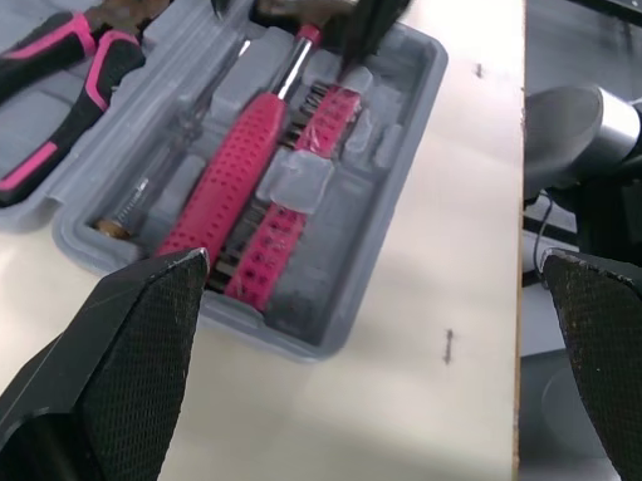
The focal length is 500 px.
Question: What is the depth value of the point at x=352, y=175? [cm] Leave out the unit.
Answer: 22.7

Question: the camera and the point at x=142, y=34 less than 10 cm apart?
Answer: no

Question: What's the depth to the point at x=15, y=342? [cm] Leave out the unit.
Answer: 17.9

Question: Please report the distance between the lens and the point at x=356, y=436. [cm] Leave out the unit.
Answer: 18.8

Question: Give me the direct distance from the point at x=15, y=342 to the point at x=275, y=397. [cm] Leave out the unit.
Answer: 9.5

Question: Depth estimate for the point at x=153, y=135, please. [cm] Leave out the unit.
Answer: 21.2

